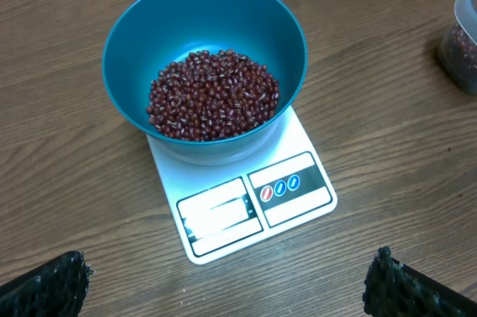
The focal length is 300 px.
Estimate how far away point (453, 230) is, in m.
0.286
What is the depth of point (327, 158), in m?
0.316
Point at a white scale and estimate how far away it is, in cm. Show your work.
Location: (240, 200)
Edges: (168, 203), (316, 152)
Size in the image = sqrt((316 - 168)^2 + (203 - 152)^2) = 157 px
Real size ≈ 15.3 cm
Depth = focal length * real size / size in the image = 300 * 15.3 / 157 = 29.2 cm
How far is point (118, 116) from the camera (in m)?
0.342
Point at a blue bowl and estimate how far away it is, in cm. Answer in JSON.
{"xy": [164, 28], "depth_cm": 29.2}
